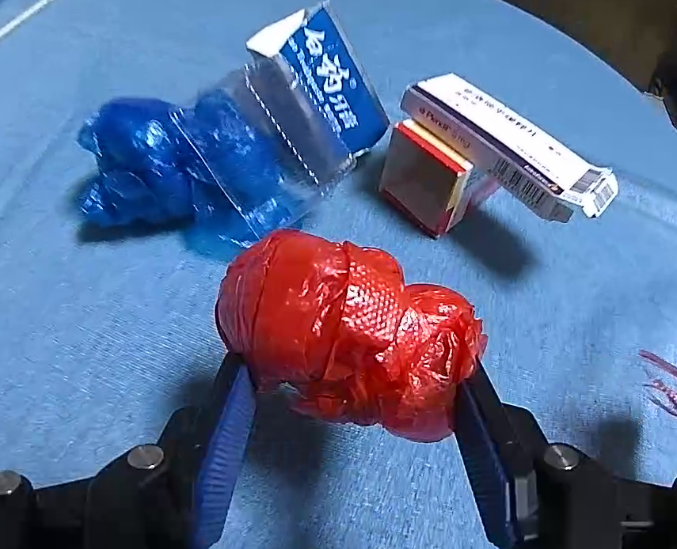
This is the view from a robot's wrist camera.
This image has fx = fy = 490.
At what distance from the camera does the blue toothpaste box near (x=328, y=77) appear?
0.251 m

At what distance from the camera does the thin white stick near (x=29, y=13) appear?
0.410 m

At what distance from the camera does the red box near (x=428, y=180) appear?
0.252 m

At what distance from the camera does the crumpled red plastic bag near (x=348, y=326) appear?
0.105 m

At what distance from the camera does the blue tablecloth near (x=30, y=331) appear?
0.200 m

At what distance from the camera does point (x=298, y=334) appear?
0.105 m

